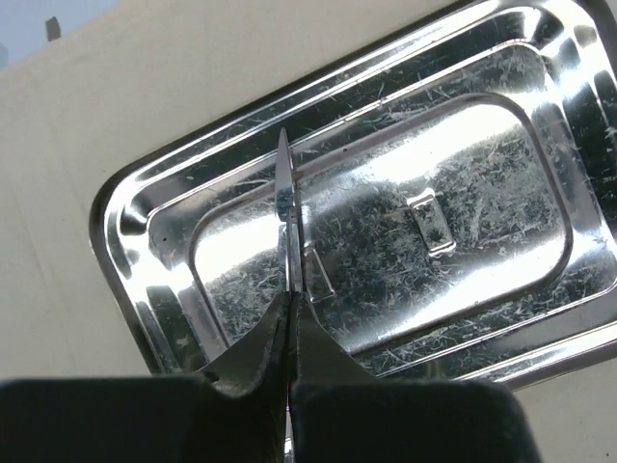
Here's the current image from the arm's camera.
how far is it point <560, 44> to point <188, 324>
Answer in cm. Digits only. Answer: 21.1
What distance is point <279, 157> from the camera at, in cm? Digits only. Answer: 17.4
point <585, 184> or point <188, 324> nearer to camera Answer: point <585, 184>
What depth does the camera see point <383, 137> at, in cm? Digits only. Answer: 16.9
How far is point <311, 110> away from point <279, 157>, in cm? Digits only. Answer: 2.6
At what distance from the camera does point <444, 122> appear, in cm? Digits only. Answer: 16.5
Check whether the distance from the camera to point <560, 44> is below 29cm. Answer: yes
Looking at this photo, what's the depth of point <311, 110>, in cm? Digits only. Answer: 17.1
